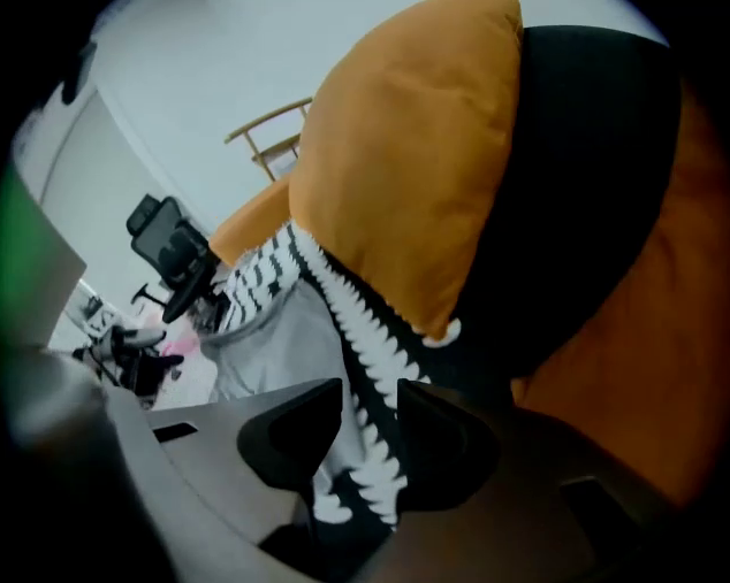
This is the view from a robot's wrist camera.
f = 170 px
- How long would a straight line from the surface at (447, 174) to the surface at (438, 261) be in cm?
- 6.4 cm
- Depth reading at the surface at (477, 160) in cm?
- 9.1 cm
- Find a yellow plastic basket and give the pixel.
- not in the image
